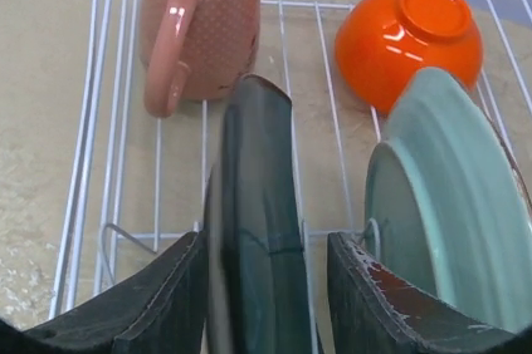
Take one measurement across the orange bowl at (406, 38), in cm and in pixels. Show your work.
Physical size ≈ 9.8 cm
Edge pixels: (338, 64), (475, 24)
Size in the image = √((475 - 338)² + (64 - 24)²) = 143 px
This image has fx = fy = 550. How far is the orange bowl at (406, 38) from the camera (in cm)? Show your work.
Distance = focal length · physical size / size in the image = 550 · 9.8 / 143 = 37.7 cm
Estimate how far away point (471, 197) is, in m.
0.170
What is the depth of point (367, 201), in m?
0.283
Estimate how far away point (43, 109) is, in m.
0.373
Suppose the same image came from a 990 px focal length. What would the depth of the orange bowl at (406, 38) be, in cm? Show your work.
Distance = focal length · physical size / size in the image = 990 · 9.8 / 143 = 67.8 cm
